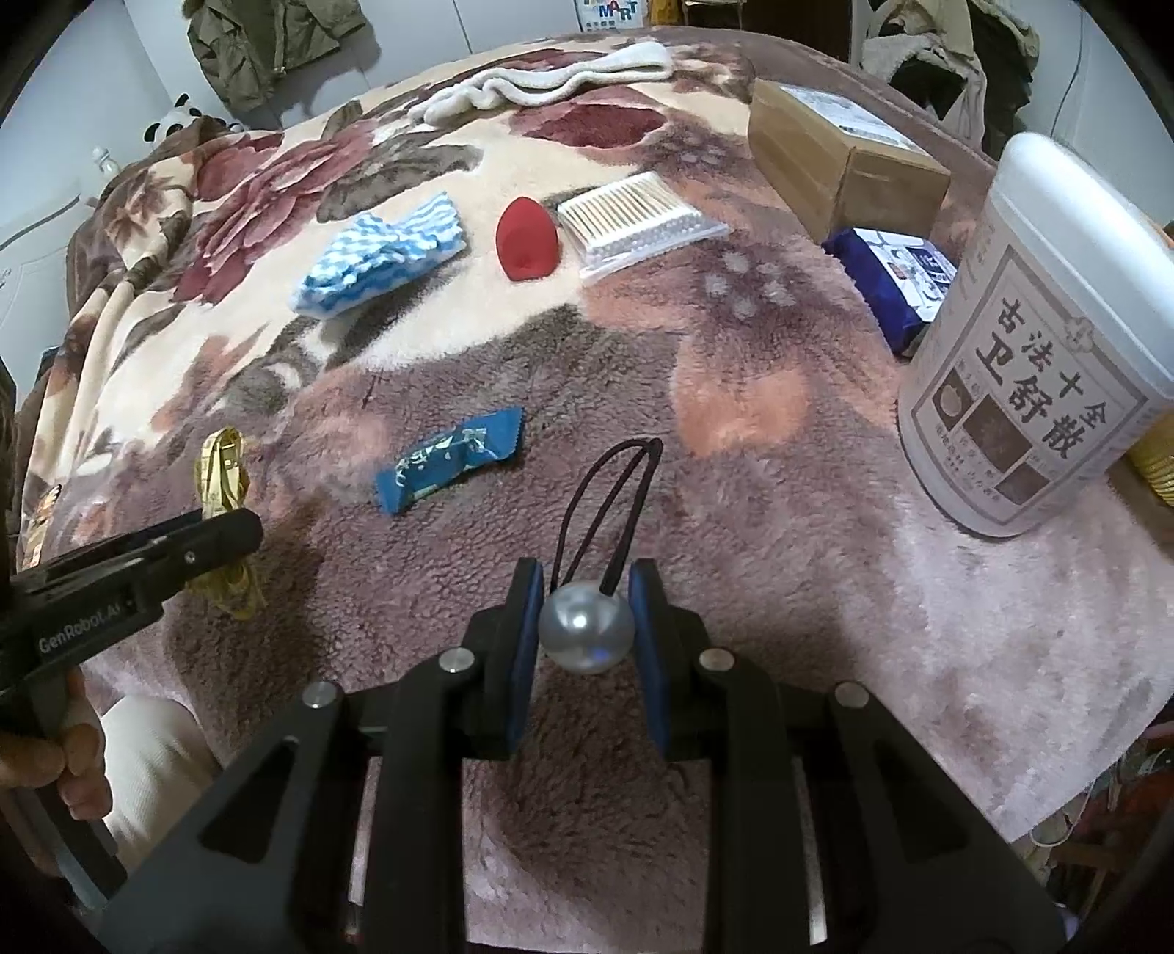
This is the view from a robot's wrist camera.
Prompt: Edge to edge, how wide is the dark blue tissue pack seen at [491, 439] (m)? Round it.
Response: 0.02 m or so.

Prompt: Say the depth of the cardboard box seen at [837, 164]. (Unit: m) Round it.
Response: Its depth is about 0.19 m.

Prompt: Find which of the fleece blanket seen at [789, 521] and the dark blue tissue pack seen at [491, 439] lies farther from the camera.
Response: The dark blue tissue pack lies farther out.

